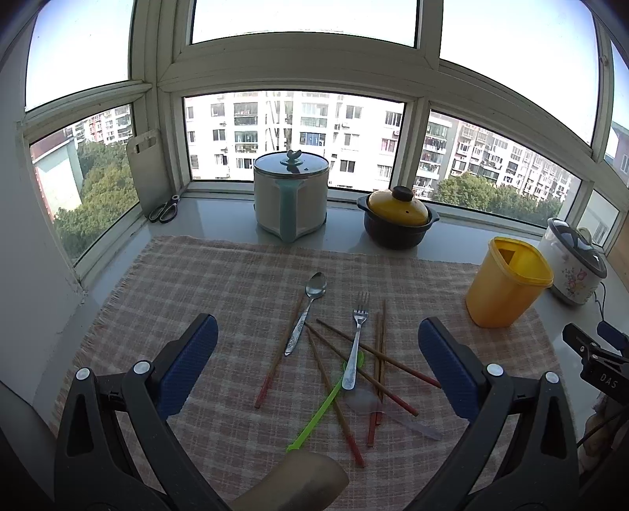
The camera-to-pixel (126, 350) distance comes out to 27.4 centimetres.
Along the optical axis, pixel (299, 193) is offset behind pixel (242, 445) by 24.7 centimetres.
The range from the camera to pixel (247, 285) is 41.7 centimetres.
